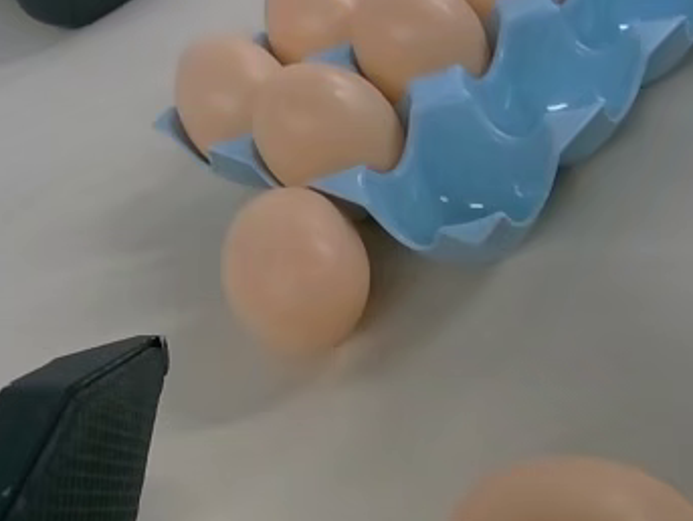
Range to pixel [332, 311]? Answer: 205 mm
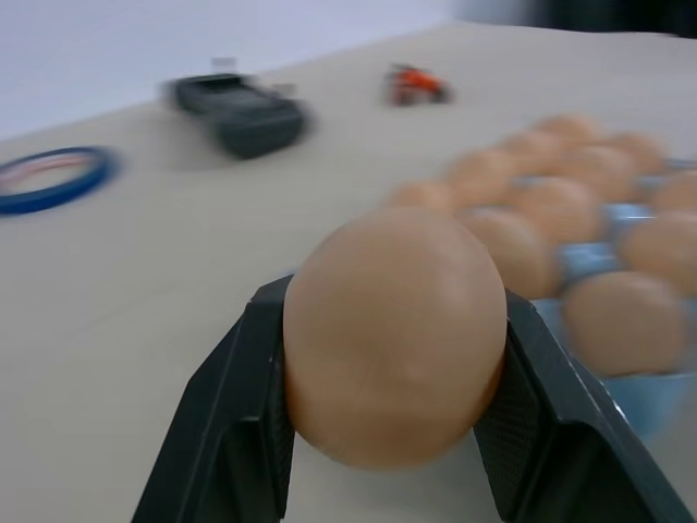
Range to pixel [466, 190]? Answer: 224 mm
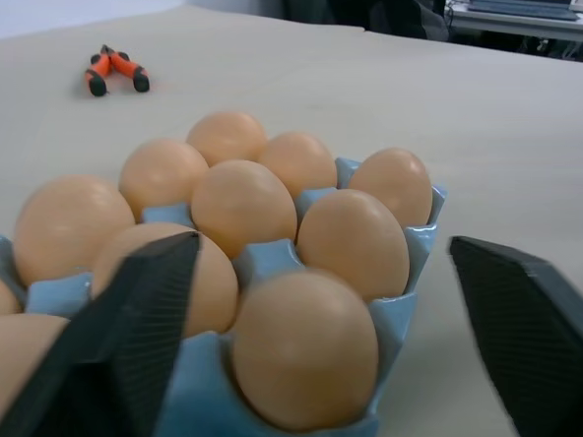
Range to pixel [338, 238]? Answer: 141 mm
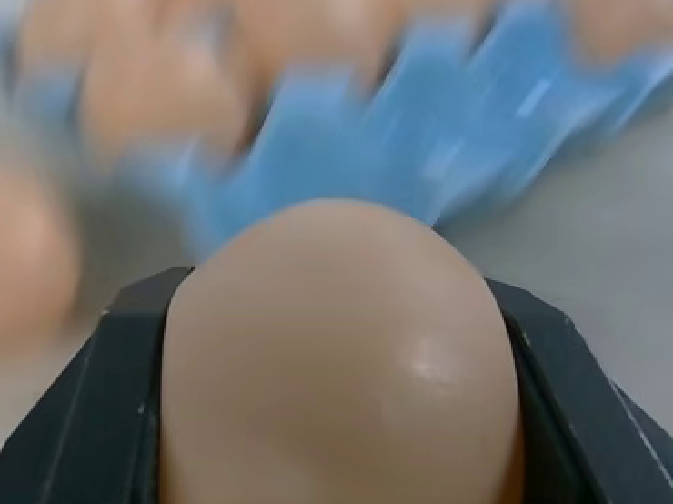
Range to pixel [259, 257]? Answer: 72 mm
